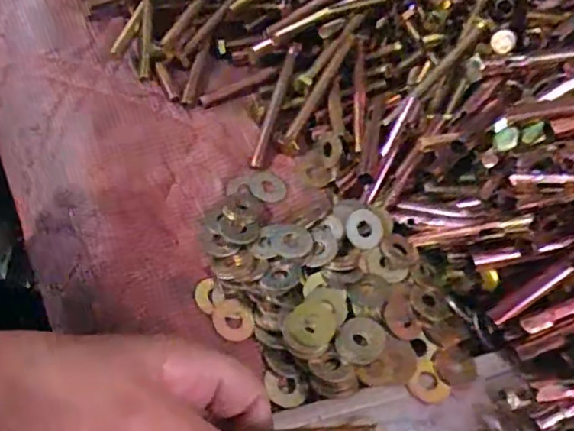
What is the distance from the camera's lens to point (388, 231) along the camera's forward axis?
1.227 ft

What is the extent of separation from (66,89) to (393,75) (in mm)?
242

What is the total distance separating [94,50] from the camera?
0.416m

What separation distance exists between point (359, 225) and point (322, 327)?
73 mm

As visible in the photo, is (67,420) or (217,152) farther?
(217,152)

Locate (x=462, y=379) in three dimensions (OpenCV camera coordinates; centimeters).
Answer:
(9.7, 9.1, 33.4)

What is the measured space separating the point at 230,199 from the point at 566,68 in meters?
0.223

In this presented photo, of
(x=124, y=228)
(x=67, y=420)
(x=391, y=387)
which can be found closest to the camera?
(x=67, y=420)

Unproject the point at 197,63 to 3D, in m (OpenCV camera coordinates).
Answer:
(-0.066, -0.111, 0.430)

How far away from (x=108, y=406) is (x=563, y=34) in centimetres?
37.9

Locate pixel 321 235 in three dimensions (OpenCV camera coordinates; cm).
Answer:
(2.1, 1.2, 36.3)

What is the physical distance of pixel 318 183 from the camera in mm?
400

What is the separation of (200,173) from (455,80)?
7.71 inches

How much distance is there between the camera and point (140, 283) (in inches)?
13.25

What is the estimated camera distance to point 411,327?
34.0 centimetres

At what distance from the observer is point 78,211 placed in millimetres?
359

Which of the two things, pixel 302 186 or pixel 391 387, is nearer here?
pixel 391 387

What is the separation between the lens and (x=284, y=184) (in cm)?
39.4

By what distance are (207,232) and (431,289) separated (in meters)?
0.138

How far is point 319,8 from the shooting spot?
457mm

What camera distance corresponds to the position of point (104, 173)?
0.366 meters

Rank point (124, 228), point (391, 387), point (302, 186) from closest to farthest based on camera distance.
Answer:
point (391, 387)
point (124, 228)
point (302, 186)
